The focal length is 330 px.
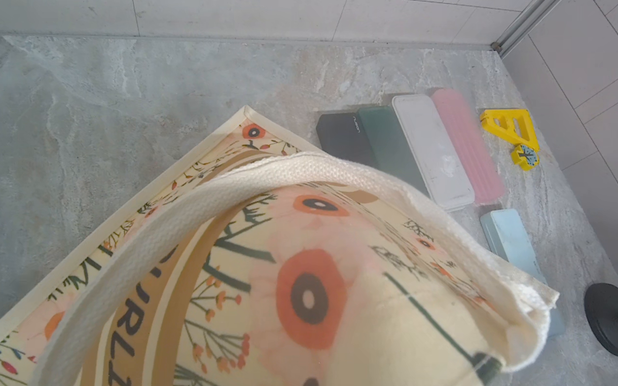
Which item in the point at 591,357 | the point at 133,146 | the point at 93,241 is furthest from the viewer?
the point at 591,357

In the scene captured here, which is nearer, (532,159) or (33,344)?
(33,344)

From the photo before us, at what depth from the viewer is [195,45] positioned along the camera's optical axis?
19.83 inches

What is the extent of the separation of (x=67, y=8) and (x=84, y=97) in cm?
11.7

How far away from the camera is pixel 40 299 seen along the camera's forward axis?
31.7cm

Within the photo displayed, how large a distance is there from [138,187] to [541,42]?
842 mm

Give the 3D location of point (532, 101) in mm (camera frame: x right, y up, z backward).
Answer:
(525, 199, -739)

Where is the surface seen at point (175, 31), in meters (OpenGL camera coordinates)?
(-0.200, 0.228, -0.509)

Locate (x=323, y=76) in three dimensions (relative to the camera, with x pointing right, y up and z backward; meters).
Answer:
(0.026, 0.184, -0.556)

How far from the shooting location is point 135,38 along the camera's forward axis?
481mm

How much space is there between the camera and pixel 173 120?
17.57 inches

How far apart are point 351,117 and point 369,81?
0.111 meters

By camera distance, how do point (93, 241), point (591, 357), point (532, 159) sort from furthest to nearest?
point (532, 159)
point (591, 357)
point (93, 241)

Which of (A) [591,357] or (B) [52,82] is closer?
(B) [52,82]

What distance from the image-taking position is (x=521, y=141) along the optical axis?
633mm

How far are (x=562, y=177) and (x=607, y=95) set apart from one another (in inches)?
6.60

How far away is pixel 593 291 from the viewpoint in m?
0.540

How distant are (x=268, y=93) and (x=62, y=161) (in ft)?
0.896

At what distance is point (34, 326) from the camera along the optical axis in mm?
305

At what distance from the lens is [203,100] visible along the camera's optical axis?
47.1cm

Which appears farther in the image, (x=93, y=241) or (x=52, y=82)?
(x=52, y=82)

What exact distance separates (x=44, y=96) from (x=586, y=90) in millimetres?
924

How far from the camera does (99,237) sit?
35.6cm
